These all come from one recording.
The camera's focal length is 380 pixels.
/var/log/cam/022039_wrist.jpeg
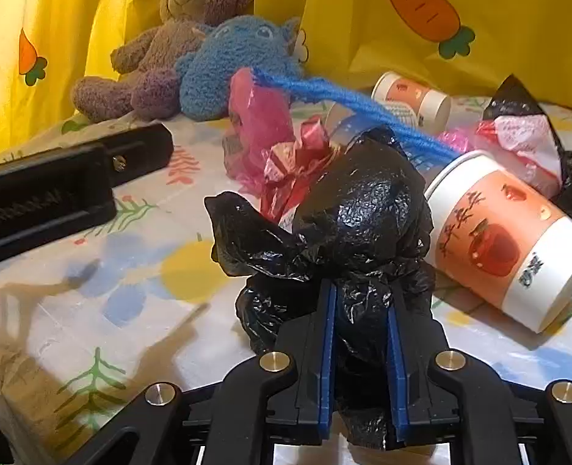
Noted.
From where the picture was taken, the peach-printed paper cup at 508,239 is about fourteen centimetres away.
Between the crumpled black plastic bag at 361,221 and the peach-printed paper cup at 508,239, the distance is eight centimetres.
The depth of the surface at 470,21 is forty-six centimetres.
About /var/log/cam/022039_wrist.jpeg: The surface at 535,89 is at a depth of forty-four centimetres.
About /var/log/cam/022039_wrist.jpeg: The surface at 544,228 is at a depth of fourteen centimetres.
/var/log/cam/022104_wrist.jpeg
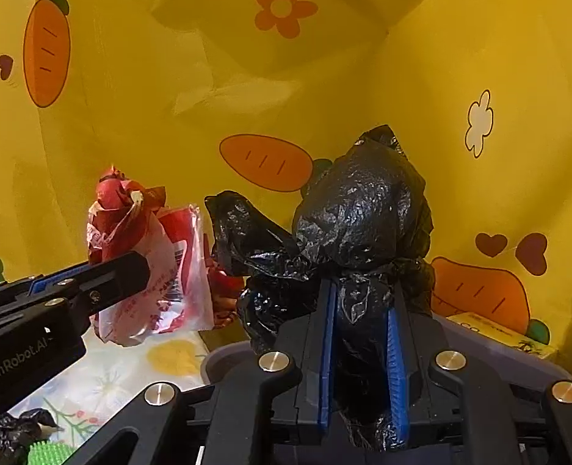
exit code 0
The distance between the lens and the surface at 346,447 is thirty-nine centimetres.
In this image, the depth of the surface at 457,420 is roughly six centimetres.
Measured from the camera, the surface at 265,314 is thirteen centimetres away.
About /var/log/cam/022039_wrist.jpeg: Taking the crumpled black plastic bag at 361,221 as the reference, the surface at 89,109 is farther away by forty-five centimetres.
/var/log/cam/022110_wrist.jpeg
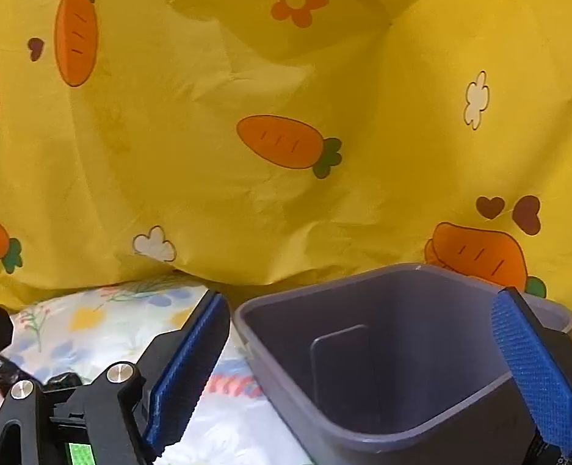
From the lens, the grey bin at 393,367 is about forty-four centimetres away.
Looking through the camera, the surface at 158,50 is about fifty-one centimetres away.
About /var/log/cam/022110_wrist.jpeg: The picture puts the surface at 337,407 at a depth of forty-two centimetres.
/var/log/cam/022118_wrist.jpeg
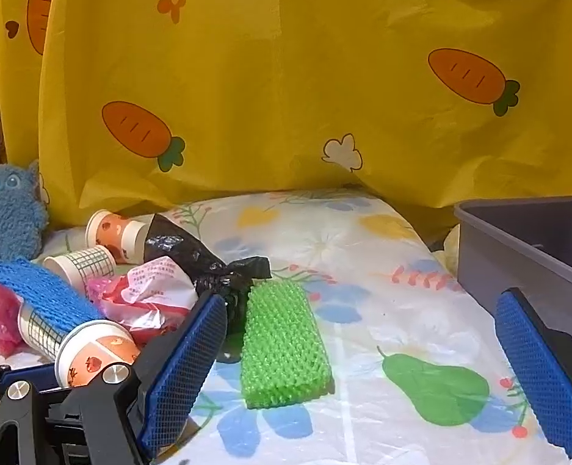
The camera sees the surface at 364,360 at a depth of twenty-eight centimetres.
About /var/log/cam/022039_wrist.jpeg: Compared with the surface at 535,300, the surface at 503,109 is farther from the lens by thirteen centimetres.
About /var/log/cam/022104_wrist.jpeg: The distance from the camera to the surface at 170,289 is eighteen centimetres.
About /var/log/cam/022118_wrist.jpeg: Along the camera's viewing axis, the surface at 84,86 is fifty-two centimetres out.
